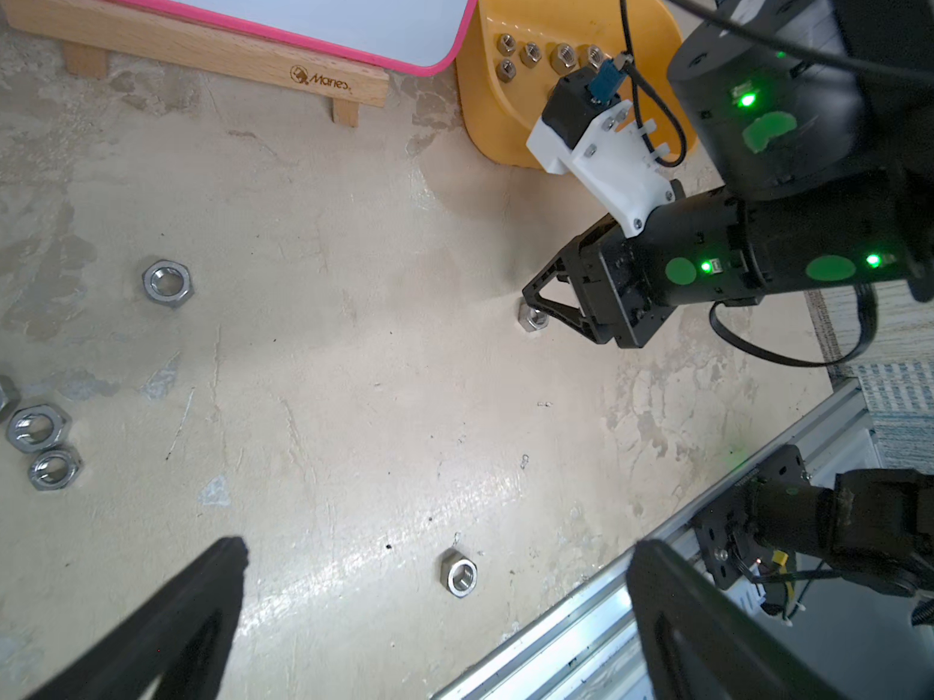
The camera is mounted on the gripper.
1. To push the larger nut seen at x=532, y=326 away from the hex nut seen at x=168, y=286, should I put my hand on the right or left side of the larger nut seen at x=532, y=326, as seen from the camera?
left
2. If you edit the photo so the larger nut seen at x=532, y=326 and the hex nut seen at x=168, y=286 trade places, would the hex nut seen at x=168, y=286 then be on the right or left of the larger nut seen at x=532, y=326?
right
